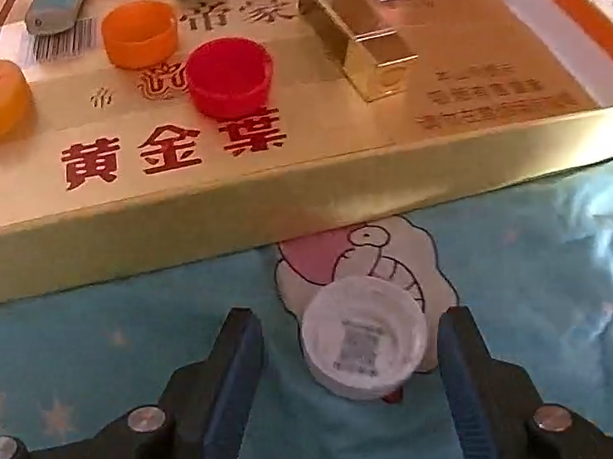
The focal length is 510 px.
Q1. Ignore everything else; how wide is the red cap near (226, 72)? Round it.
A1. The width of the red cap near (226, 72) is 3 centimetres.

Q2. Find the real distance, not the image one, between the red cap near (226, 72) and the white cap near (365, 330). Round it.
A2. Measured point to point, the red cap near (226, 72) and the white cap near (365, 330) are 10 centimetres apart.

Q3. Hey, how wide's the white cap near (365, 330)? Round it.
A3. Width-wise, the white cap near (365, 330) comes in at 3 centimetres.

Q4. Which of the orange cap near (139, 35) and the white cap near (365, 330) is at the greater distance from the camera?
A4. Of the pair the orange cap near (139, 35) and the white cap near (365, 330), the one farther out is the orange cap.

